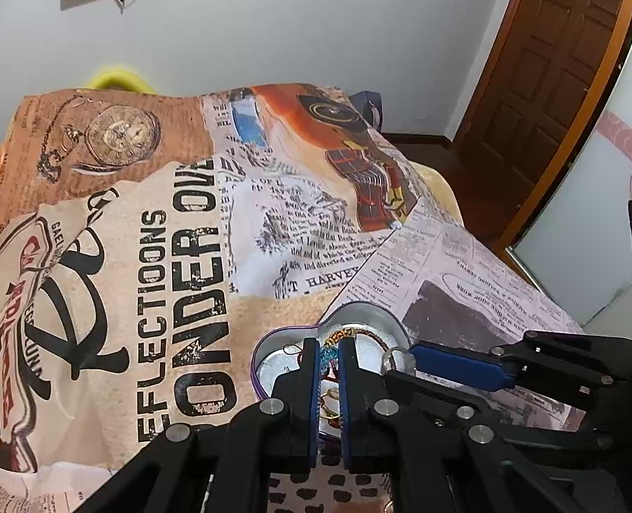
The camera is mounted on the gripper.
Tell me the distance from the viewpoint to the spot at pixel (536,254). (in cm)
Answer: 103.2 cm
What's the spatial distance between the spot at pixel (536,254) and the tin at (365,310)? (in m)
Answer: 1.213 m
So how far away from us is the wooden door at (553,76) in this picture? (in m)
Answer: 1.099 m
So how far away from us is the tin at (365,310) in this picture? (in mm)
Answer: 202 mm
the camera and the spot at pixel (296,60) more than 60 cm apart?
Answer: yes
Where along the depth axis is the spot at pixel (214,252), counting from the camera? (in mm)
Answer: 240 mm
